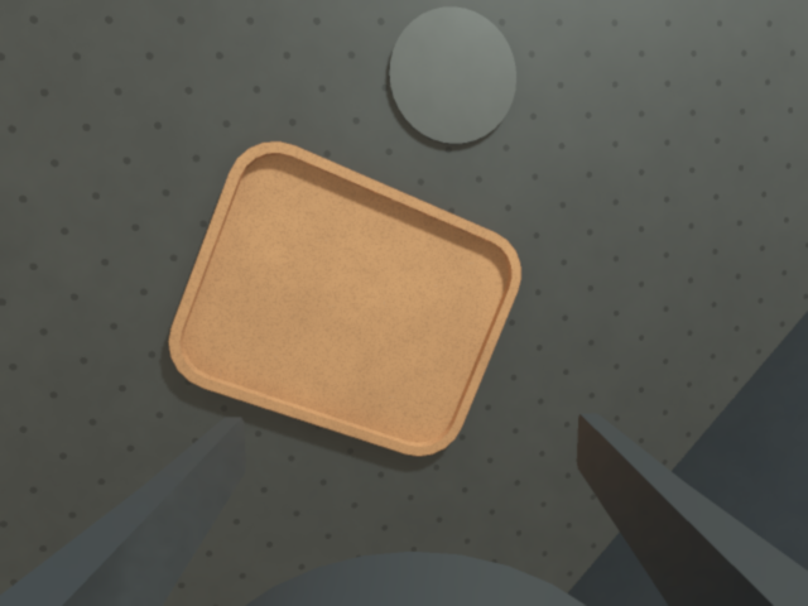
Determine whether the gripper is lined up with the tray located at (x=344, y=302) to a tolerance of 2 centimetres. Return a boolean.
False

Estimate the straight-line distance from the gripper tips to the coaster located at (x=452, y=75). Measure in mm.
300 millimetres.

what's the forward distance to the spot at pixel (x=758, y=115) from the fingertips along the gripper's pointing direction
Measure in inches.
I'd say 11.4 inches.

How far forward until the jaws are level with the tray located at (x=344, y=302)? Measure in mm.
Something like 226 millimetres.

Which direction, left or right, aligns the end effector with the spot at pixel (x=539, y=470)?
Right.

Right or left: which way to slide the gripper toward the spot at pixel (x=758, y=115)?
Right, that's it.

